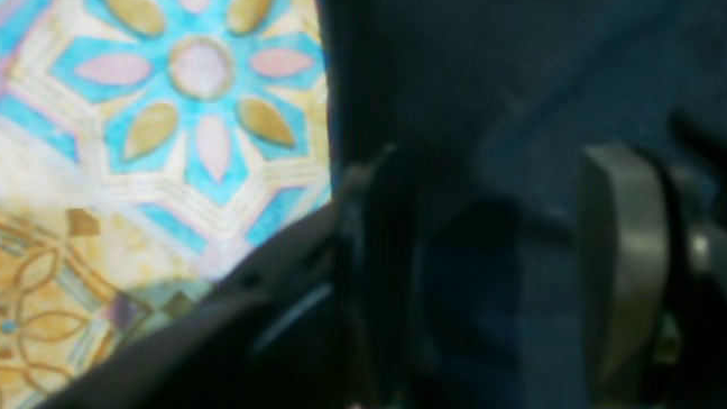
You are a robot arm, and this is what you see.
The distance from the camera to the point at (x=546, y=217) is 16.8 cm.
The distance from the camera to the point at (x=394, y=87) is 17.0 cm.
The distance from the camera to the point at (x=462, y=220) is 16.9 cm.
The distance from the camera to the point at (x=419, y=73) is 16.9 cm.
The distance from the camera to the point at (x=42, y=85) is 18.4 cm.
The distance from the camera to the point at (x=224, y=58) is 18.8 cm.
